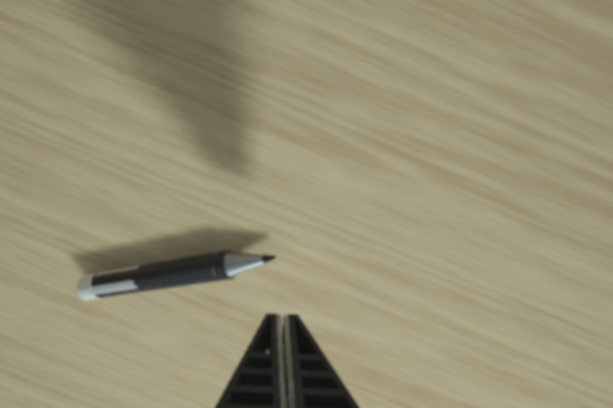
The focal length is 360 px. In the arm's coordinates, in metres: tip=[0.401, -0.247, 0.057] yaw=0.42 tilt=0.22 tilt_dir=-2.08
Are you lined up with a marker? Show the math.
Marker: at (169, 273)
Where the gripper would land: (294, 251)
Offset right in the picture ~ -0.052 m
Offset up in the picture ~ -0.015 m
Picture right, in the arm's axes = (cos(yaw), sin(yaw)) = (cos(0.42), sin(0.42)) = (0.913, 0.408)
Picture up, in the arm's axes = (-sin(yaw), cos(yaw)) = (-0.408, 0.913)
Move = offset right * picture right + offset up * picture up = -0.052 * (0.913, 0.408) + (-0.015) * (-0.408, 0.913) = (-0.041, -0.035) m
Goal = tip + move = (0.401, -0.247) + (-0.041, -0.035) = (0.360, -0.282) m
Distance to move = sqrt((-0.041)**2 + (-0.035)**2) = 0.054 m
Lined up (within 0.02 m)? 0.054 >= 0.02, so no
